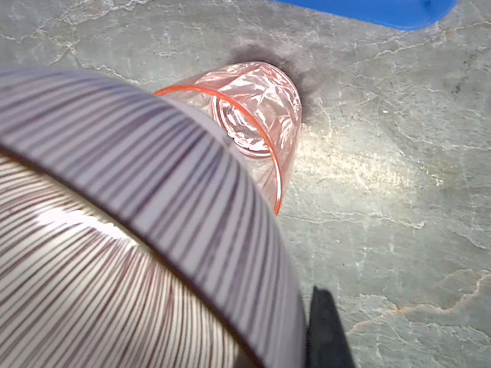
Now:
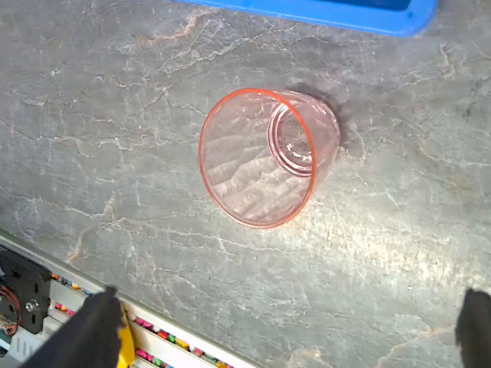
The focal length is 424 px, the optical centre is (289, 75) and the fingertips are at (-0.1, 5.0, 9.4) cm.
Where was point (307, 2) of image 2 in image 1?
out of view
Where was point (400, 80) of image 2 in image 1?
[378, 47]
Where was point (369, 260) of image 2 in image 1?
[333, 243]
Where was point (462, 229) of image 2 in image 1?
[439, 214]
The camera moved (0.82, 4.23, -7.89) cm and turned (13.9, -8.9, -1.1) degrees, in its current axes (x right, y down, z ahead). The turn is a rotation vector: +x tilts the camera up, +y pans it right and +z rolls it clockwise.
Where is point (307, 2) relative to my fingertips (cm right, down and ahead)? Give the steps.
Same point in image 1: out of view, so can't triangulate
Estimated depth ≈ 24.3 cm
Right of the camera ≈ 1.0 cm
Down from the camera ≈ -3.9 cm
Offset = (right, down, depth) - fingertips = (1.0, -3.9, 24.3) - (-0.1, 5.0, 9.4) = (1.1, -8.9, 14.9) cm
Is that point where the fingertips would close? no
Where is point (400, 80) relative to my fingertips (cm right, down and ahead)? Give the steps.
Same point in image 1: (378, 47)
Lens distortion: small
With the camera's turn undone = (378, 47) rotated by (-13.9, 8.9, 1.1) degrees = (451, 155)
Parallax in y = 155 - 80 = 75 px
Pixels from centre = 155 - 75 = 80 px
Depth = (focal length × move down - pixels from centre × move ahead) / parallax = (424 × 4.23 - 80 × (-7.89)) / 75 = (1793.52 - (-631.2)) / 75 = 2424.72 / 75 = 32.3 cm
Right of the camera = (x - centre x) × depth / focal length = (400 - 289) × 32.3 / 424 = 8.5 cm
Down from the camera = (y - centre y) × depth / focal length = (80 - 75) × 32.3 / 424 = 0.4 cm
Offset = (right, down, depth) - fingertips = (8.5, 0.4, 32.3) - (-0.1, 5.0, 9.4) = (8.6, -4.6, 22.9) cm
Is that point where the fingertips would close? no
